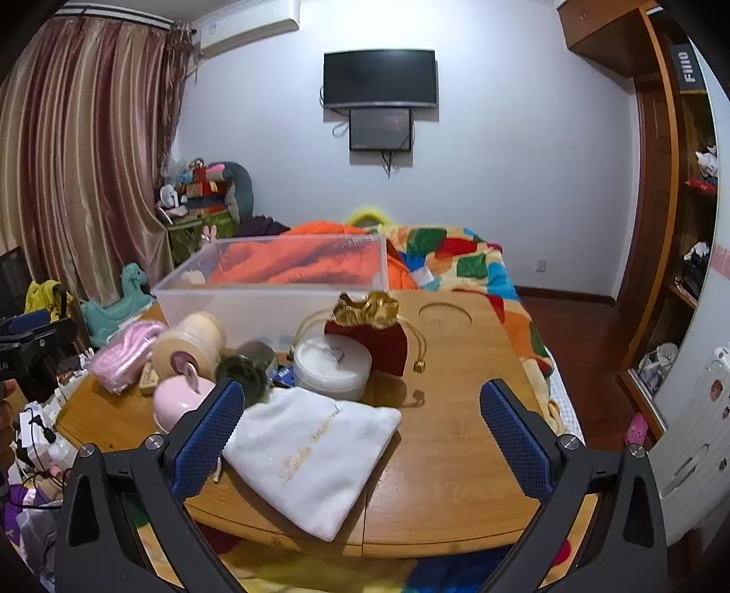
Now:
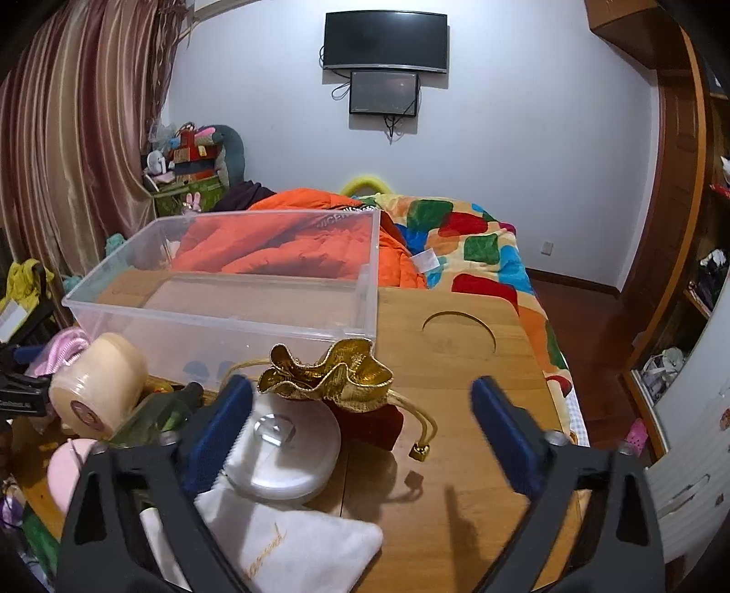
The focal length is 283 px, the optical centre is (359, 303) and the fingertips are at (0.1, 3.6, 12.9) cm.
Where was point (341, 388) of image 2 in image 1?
[374, 313]
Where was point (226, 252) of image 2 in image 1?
[265, 270]
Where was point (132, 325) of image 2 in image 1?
[212, 304]
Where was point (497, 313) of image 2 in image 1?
[474, 303]
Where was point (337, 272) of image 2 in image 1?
[356, 281]
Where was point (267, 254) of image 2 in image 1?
[299, 270]
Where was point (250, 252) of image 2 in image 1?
[285, 270]
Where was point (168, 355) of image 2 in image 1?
[238, 331]
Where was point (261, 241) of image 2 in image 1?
[292, 262]
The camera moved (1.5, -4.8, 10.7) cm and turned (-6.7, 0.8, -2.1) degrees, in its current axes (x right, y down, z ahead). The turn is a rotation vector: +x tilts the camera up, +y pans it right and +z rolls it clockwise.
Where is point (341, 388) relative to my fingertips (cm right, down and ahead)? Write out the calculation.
Same point in image 1: (374, 313)
Lens distortion: small
With the camera's turn undone = (374, 313) rotated by (6.7, -0.8, 2.1) degrees = (370, 280)
Shift in y = 280 − 388 = -108 px
Pixels from centre = 280 − 303 = -23 px
Depth = (focal length × move down − pixels from centre × move ahead) / shift = (283 × (-4.8) − (-23) × 10.7) / (-108) = (-1358.4 − (-246.1)) / (-108) = -1112.3 / (-108) = 10.3 cm
Right of the camera = (x − centre x) × depth / focal length = (341 − 359) × 10.3 / 283 = -0.7 cm
Down from the camera = (y − centre y) × depth / focal length = (388 − 303) × 10.3 / 283 = 3.1 cm
Offset = (right, down, depth) − fingertips = (-0.7, 3.1, 10.3) − (0.1, 3.6, 12.9) = (-0.8, -0.5, -2.6) cm
Between the fingers? maybe
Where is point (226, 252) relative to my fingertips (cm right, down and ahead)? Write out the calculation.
Same point in image 1: (265, 270)
Lens distortion: too large to triangulate
Depth ≈ 27.1 cm
Right of the camera ≈ -14.0 cm
Down from the camera ≈ -5.3 cm
Offset = (right, down, depth) − fingertips = (-14.0, -5.3, 27.1) − (0.1, 3.6, 12.9) = (-14.1, -8.9, 14.2) cm
Between the fingers? no
